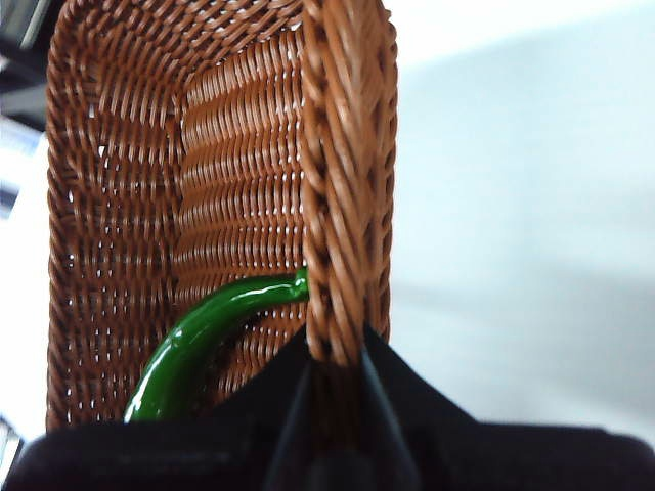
From the lens, the green cucumber at pixel (194, 342) is about 184 mm away.
Judging by eye, the point at (303, 79) is 113 mm from the camera.
For the point at (291, 161) versus the point at (239, 414), the deeper object is the point at (291, 161).
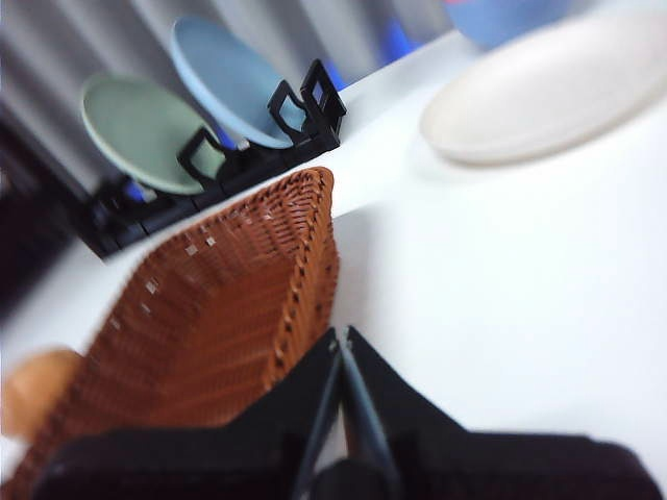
From the lens, the white plate at pixel (547, 84) is about 423 mm away.
Judging by eye, the point at (47, 42) is 807 mm from the camera.
For the point at (68, 143) versus the point at (561, 30), the deeper object is the point at (68, 143).
